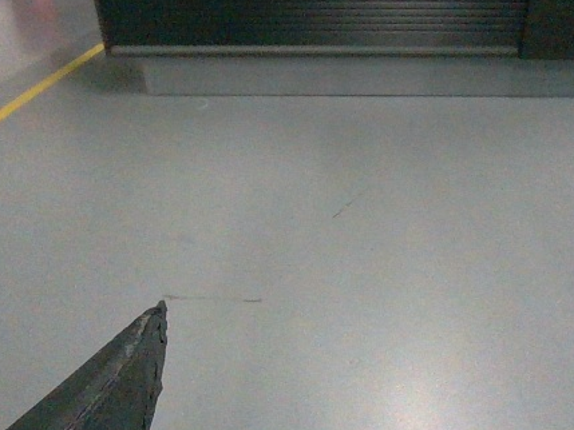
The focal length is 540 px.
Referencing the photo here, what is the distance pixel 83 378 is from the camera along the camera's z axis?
0.084 m

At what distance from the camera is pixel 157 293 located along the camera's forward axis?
103.3cm

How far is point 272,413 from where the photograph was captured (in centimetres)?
79.4

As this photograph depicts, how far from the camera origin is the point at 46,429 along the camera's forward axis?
74mm

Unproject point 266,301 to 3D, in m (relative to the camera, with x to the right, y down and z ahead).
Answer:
(-0.035, 0.157, 0.992)

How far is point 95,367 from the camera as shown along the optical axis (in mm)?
86

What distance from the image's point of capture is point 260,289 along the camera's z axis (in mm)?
1023

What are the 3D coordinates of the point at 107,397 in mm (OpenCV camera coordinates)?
(-26, 26, 80)

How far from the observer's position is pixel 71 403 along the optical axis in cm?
7.8

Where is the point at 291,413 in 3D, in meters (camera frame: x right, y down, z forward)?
(0.007, 0.289, 0.791)

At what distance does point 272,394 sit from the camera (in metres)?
0.820

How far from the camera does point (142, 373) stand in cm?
9.0
